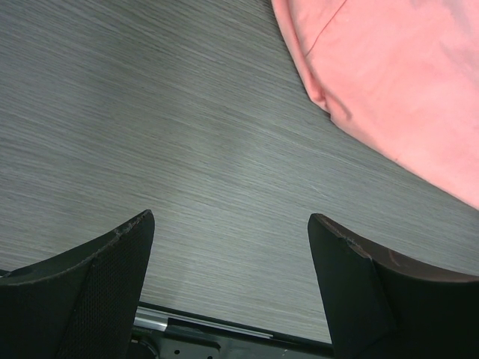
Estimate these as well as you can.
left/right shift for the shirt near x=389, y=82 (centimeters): right by 16
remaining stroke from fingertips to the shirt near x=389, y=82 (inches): 7
